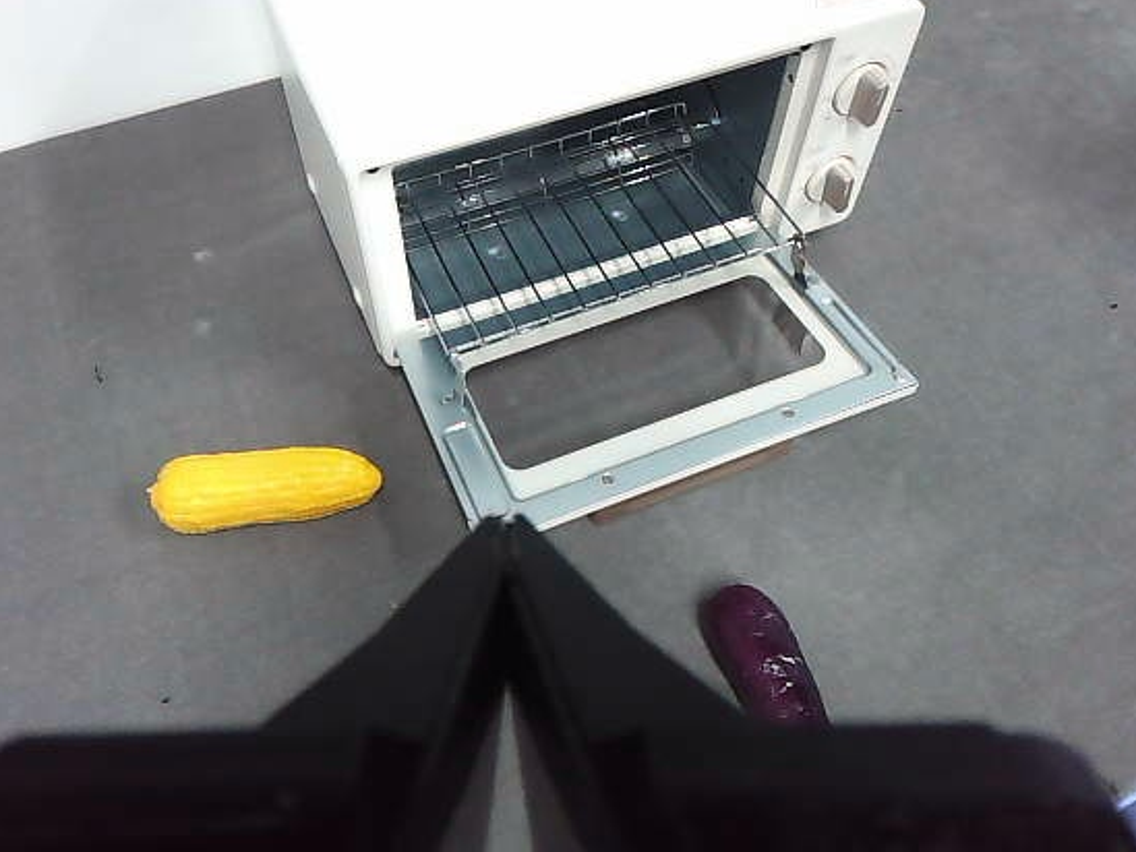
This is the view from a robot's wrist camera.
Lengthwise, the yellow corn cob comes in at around 0.137 m.
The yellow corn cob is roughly 0.043 m across.
